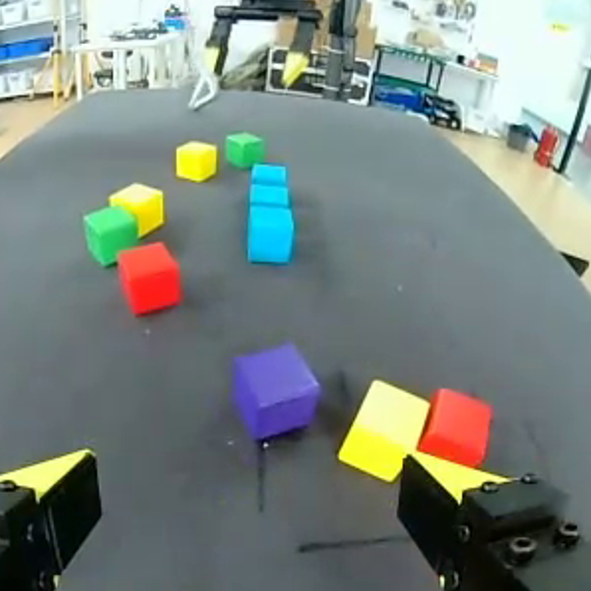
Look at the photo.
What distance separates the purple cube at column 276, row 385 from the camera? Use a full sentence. From the viewpoint of this photo, the purple cube at column 276, row 385 is 18.0 centimetres away.
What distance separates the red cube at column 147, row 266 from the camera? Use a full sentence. From the viewpoint of this photo, the red cube at column 147, row 266 is 23.7 centimetres away.
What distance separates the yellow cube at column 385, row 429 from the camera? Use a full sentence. From the viewpoint of this photo, the yellow cube at column 385, row 429 is 16.7 centimetres away.
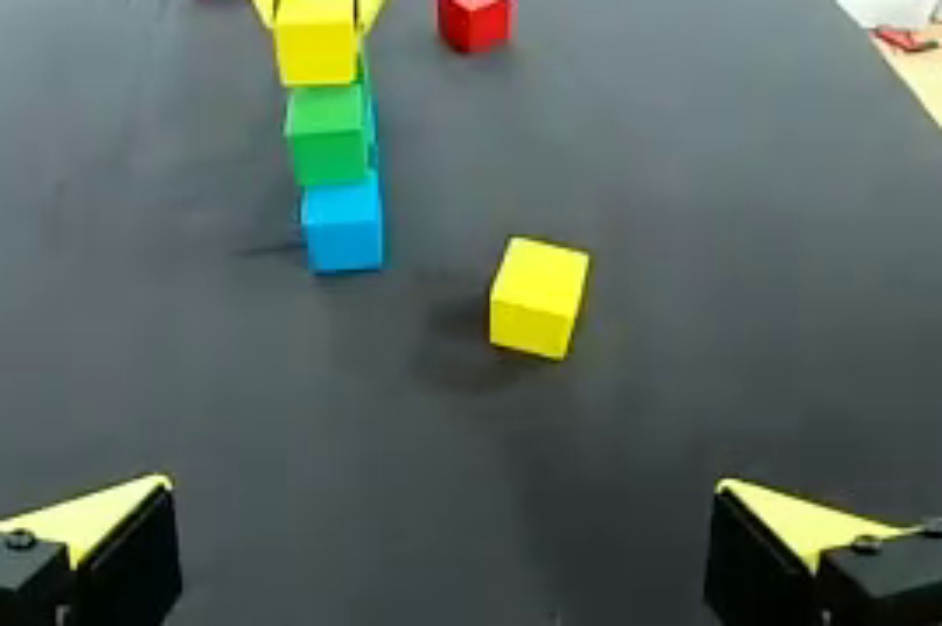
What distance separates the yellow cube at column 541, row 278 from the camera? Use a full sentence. From the viewpoint of this photo, the yellow cube at column 541, row 278 is 27.0 centimetres away.
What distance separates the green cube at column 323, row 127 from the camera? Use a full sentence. From the viewpoint of this photo, the green cube at column 323, row 127 is 28.5 centimetres away.
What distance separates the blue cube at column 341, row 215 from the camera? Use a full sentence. From the viewpoint of this photo, the blue cube at column 341, row 215 is 29.3 centimetres away.
